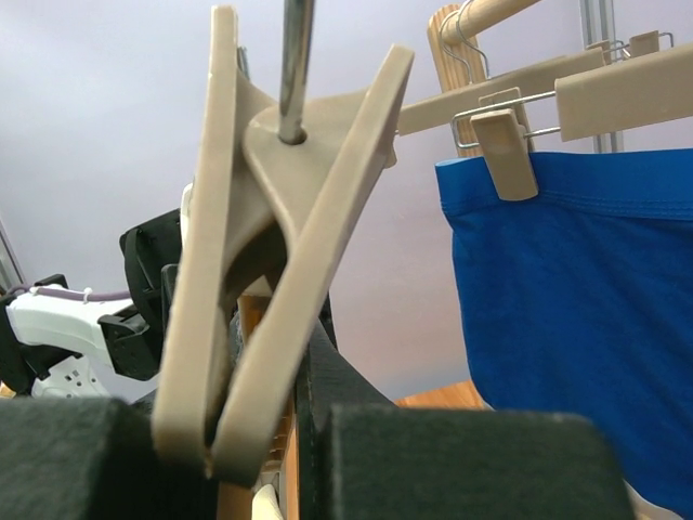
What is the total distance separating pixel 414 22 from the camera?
0.715 metres

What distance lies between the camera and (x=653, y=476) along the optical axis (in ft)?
0.881

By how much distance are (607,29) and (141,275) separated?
0.779m

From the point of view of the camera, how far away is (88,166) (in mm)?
717

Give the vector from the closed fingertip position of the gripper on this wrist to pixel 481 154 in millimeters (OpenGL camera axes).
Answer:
(93, 75, -110)

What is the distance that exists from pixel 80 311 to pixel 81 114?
0.414 m

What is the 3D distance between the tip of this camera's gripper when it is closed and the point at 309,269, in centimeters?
8.4

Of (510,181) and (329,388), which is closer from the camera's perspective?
(329,388)

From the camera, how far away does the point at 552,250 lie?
260 mm

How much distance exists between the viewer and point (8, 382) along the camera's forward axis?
1.679 ft

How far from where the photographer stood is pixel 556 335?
27.6 centimetres

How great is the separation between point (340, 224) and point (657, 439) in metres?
0.268

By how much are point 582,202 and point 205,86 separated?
24.65 inches

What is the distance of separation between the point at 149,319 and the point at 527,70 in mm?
404

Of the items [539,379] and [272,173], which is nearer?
[272,173]

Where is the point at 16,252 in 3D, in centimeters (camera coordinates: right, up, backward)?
(-56.3, 1.2, -73.8)

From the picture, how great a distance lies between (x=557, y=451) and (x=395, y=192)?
2.522 ft

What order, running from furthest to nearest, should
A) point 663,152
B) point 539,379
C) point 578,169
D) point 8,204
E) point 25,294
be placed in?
point 8,204
point 25,294
point 539,379
point 578,169
point 663,152

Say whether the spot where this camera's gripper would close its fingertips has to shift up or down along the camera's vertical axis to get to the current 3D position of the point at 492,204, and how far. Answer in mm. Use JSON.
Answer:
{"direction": "up", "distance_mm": 49}

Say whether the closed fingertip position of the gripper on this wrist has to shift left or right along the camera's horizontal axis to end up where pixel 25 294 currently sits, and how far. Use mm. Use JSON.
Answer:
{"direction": "left", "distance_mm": 343}

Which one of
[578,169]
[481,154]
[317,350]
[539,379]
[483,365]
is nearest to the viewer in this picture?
[317,350]

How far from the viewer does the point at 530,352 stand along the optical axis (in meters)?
0.290

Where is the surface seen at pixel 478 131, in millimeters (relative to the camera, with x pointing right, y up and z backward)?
(64, 63, -236)

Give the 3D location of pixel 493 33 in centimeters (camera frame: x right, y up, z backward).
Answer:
(22.8, 35.7, -75.2)

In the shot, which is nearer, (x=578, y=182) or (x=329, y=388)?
(x=329, y=388)

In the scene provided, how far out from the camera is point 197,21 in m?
0.682

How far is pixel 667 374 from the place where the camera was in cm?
24.4
